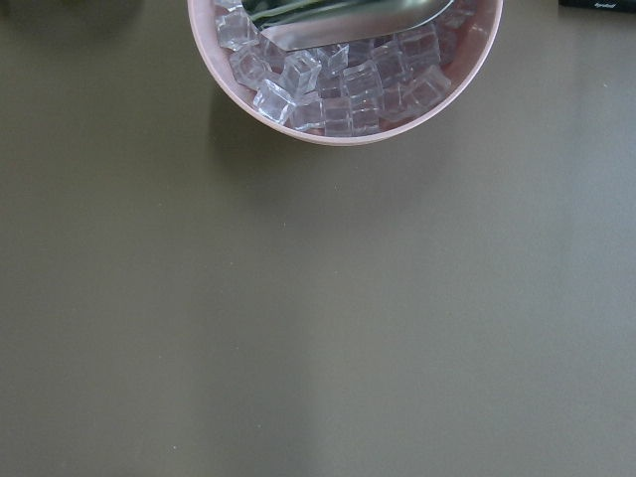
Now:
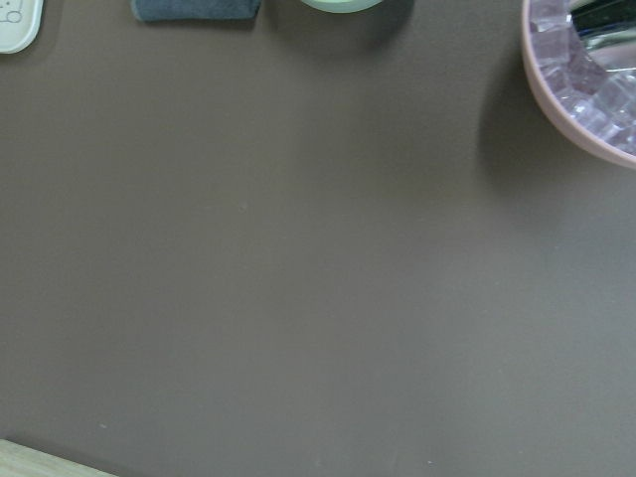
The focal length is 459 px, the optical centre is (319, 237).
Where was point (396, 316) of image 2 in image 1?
[136, 305]
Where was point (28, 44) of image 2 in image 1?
out of view
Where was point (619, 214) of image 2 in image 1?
[339, 191]
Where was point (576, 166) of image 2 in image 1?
[300, 148]
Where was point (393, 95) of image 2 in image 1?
[126, 82]
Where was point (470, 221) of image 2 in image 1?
[205, 204]
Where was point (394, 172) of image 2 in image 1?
[129, 159]
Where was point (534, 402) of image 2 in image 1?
[271, 378]
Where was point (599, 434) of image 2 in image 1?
[331, 403]
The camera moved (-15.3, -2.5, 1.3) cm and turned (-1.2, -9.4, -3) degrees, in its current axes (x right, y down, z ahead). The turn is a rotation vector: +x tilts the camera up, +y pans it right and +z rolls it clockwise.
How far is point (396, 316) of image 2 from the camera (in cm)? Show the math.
In image 1: (136, 305)
Lens distortion: small
Corrected for the turn = (136, 305) rotated by (1.2, 9.4, 3) degrees = (216, 285)
Shift in x = 216 − 396 = -180 px
Pixels from centre = 216 − 319 = -103 px
Depth = (focal length × move right − pixels from centre × move ahead) ÷ shift = (459 × (-15.3) − (-103) × 1.3) ÷ (-180) = (-7022.7 − (-133.9)) ÷ (-180) = -6888.8 ÷ (-180) = 38.3 cm
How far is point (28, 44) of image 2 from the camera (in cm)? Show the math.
In image 1: out of view, so can't triangulate
Estimated depth ≈ 45.5 cm
